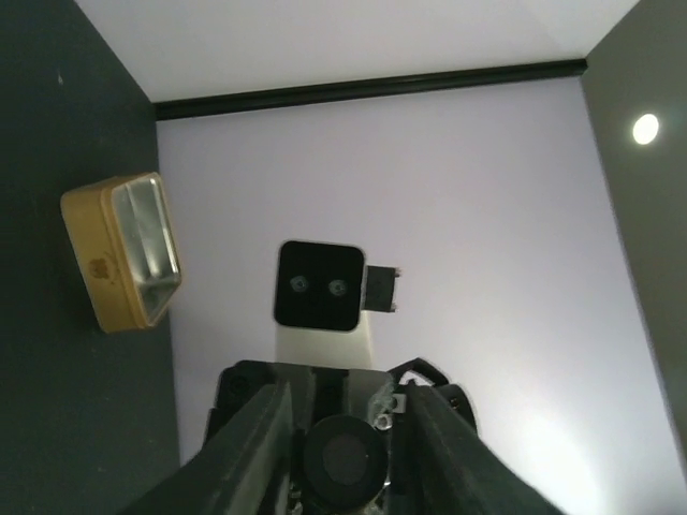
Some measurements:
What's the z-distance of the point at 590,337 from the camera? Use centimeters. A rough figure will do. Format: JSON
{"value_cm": 84}

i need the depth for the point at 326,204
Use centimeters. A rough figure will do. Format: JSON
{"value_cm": 88}

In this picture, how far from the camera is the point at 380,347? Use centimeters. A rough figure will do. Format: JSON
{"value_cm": 82}

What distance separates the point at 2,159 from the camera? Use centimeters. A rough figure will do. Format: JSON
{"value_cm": 39}

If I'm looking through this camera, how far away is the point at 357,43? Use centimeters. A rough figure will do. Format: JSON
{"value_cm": 79}

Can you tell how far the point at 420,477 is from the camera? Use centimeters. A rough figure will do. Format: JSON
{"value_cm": 8}

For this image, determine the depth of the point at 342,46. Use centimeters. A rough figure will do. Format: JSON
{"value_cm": 79}

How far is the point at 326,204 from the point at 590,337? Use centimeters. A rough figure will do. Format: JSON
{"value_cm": 60}

